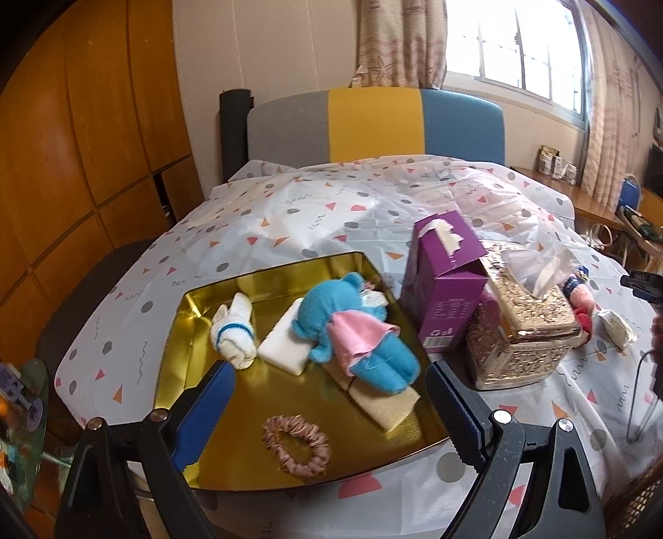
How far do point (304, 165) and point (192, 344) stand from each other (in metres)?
0.879

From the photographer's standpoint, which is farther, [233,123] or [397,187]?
[233,123]

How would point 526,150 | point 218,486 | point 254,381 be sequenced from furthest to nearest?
point 526,150
point 254,381
point 218,486

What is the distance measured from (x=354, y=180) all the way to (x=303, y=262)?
0.504 metres

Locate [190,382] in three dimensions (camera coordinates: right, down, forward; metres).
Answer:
(-0.178, 0.119, 0.277)

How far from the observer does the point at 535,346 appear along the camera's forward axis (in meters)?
0.180

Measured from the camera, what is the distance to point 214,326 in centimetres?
28.2

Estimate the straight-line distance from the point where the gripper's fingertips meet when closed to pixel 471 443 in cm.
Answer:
8.4

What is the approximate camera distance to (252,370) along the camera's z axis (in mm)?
287

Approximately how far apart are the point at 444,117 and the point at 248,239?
2.923 ft

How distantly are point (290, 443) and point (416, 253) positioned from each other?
0.782 feet

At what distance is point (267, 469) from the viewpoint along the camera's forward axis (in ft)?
0.639

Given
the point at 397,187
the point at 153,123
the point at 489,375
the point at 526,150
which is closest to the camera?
the point at 489,375

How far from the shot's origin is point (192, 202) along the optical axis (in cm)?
129.1

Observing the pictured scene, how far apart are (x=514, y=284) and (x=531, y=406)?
149 millimetres

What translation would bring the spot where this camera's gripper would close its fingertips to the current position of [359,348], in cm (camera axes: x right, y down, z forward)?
(2.6, 1.6, 8.2)

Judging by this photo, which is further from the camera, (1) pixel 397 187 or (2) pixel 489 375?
(1) pixel 397 187

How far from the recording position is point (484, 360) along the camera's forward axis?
0.223m

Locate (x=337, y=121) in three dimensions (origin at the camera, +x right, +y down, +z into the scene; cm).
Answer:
(3.4, -67.4, 86.4)

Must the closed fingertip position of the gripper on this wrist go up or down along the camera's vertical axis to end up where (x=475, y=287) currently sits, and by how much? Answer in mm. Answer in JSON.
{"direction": "up", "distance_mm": 36}

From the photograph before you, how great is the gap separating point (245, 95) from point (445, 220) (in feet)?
4.054

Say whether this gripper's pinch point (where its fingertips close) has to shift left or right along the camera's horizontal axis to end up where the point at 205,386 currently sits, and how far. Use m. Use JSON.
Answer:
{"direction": "left", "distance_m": 0.048}

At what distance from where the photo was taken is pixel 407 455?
155mm

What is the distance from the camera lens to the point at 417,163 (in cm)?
80.4

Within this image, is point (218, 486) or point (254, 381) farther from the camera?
point (254, 381)

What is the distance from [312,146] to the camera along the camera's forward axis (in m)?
0.927

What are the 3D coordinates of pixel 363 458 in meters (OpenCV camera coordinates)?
(0.031, 0.157, 0.198)
